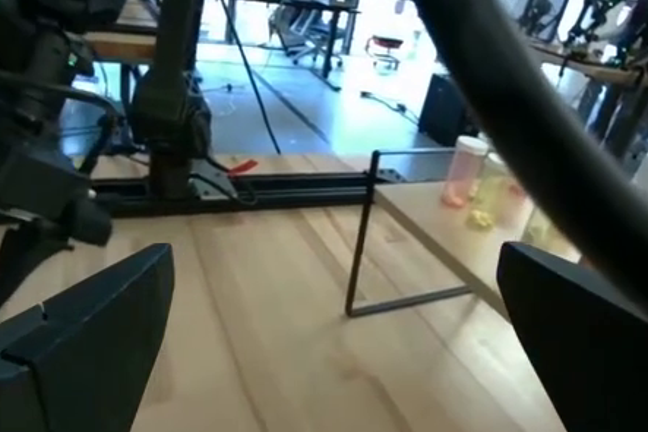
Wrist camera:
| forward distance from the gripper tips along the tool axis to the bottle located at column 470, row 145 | 303 mm |
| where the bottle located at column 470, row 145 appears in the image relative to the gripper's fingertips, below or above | Above |
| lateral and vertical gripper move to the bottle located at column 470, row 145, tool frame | Right by 135 mm, down by 57 mm |
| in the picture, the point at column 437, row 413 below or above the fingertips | Below |
